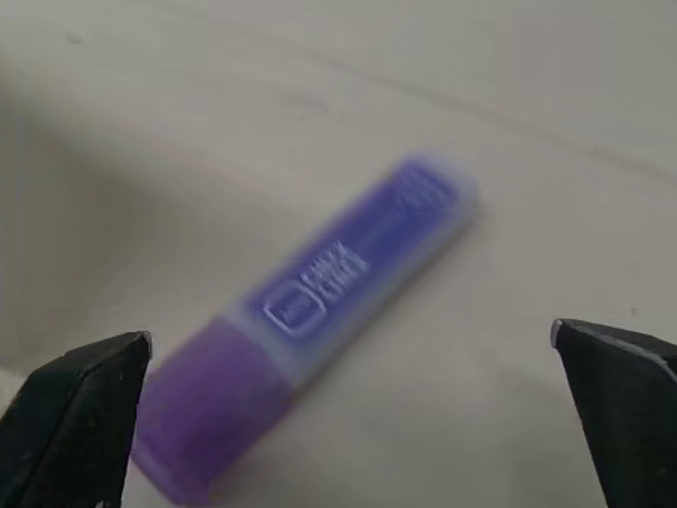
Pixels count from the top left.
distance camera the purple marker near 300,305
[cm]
14.0 centimetres
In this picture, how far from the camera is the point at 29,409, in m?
0.065 metres
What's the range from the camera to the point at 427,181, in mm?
169 millimetres
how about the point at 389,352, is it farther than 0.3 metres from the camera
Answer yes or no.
no
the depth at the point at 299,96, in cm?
21.2 centimetres
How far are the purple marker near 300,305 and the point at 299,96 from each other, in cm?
9.9 centimetres
